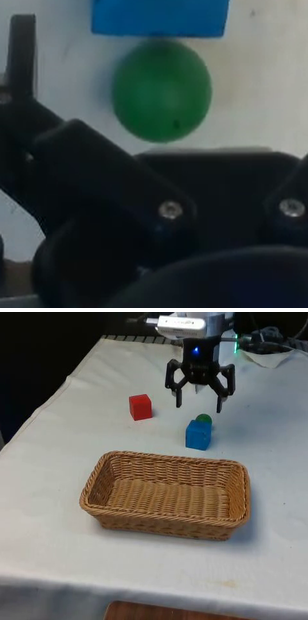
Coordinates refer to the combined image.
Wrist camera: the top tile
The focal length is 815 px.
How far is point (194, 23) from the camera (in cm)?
29.4
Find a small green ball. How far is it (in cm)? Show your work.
Position in the image: (162, 89)
Opposite edges: (110, 91), (211, 91)
Size in pixels = 211 - 110 = 101 px
Actual size ≈ 4.2 cm
Depth = focal length * actual size / size in pixels = 815 * 4.2 / 101 = 33.9 cm
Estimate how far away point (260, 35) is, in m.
0.36
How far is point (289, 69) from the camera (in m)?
0.37
